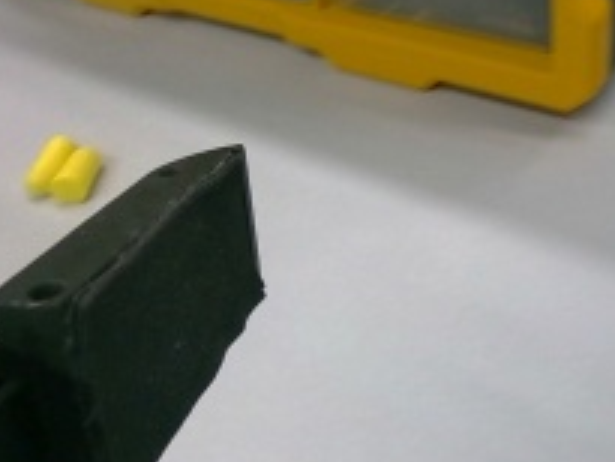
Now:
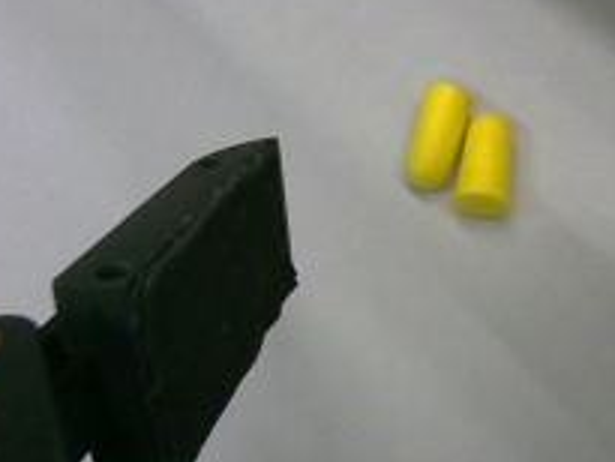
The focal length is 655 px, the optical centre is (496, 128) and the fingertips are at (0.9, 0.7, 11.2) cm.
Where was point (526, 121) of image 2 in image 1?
[117, 154]
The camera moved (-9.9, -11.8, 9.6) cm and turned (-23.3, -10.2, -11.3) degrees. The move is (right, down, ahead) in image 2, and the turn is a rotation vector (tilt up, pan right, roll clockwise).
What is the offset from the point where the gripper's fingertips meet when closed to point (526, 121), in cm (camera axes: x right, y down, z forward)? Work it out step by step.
In image 1: (117, 154)
Lens distortion: small
Corrected for the turn = (117, 154) rotated by (23.3, 10.2, 11.3) degrees = (263, -180)
Parallax in y = -180 − 121 = -301 px
Pixels from centre = -180 − 128 = -308 px
Depth = (focal length × move down − pixels from centre × move ahead) ÷ parallax = (655 × (-11.8) − (-308) × 9.6) ÷ (-301) = (-7729 − (-2956.8)) ÷ (-301) = -4772.2 ÷ (-301) = 15.9 cm
Right of the camera = (x − centre x) × depth ÷ focal length = (526 − 496) × 15.9 ÷ 655 = 0.7 cm
Down from the camera = (y − centre y) × depth ÷ focal length = (121 − 128) × 15.9 ÷ 655 = -0.2 cm
Offset = (right, down, depth) − fingertips = (0.7, -0.2, 15.9) − (0.9, 0.7, 11.2) = (-0.2, -0.9, 4.7) cm
If I closed now, would that point be between the fingertips? no
